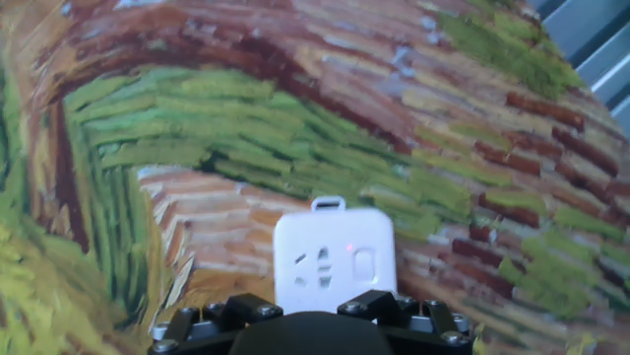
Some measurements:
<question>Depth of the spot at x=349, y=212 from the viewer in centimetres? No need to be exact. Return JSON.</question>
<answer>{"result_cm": 27}</answer>
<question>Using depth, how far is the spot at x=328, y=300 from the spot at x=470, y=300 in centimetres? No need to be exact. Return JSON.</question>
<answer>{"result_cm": 10}</answer>
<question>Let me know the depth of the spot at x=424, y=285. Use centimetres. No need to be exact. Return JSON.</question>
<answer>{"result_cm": 30}</answer>
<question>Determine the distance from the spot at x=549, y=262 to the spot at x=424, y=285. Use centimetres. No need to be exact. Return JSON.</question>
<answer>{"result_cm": 9}</answer>
